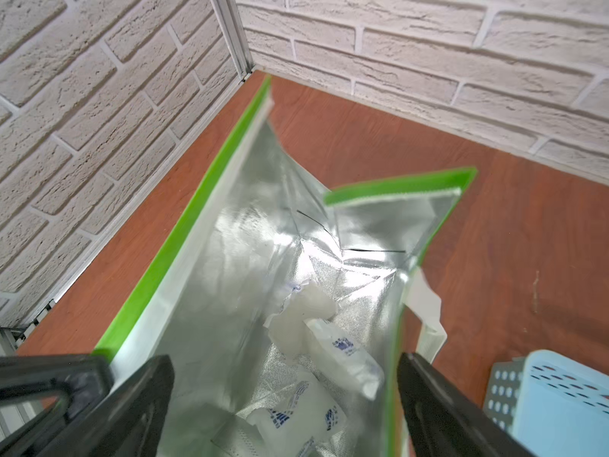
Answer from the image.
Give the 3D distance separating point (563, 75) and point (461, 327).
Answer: 313 mm
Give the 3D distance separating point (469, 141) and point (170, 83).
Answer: 561 mm
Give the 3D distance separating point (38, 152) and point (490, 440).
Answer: 565 mm
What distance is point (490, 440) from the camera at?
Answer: 65 mm
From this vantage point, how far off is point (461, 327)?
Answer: 340 mm
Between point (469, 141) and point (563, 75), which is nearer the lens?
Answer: Point (563, 75)
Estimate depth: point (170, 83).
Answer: 489 mm
